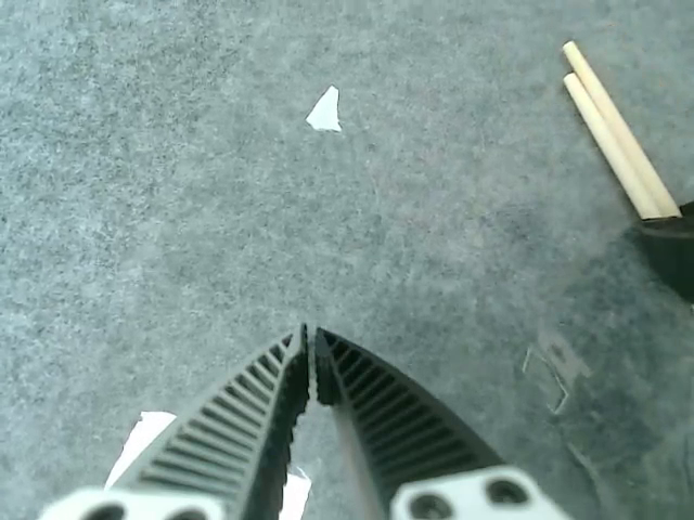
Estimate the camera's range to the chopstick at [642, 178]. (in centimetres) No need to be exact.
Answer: 18 cm, roughly.
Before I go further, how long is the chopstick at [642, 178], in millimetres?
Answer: Around 65 mm, longest side.
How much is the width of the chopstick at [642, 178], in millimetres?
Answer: About 13 mm, judging by the image.
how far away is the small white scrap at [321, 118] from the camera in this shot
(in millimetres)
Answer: It's 196 mm away.
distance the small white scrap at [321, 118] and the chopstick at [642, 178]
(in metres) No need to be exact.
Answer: I get 0.12 m.
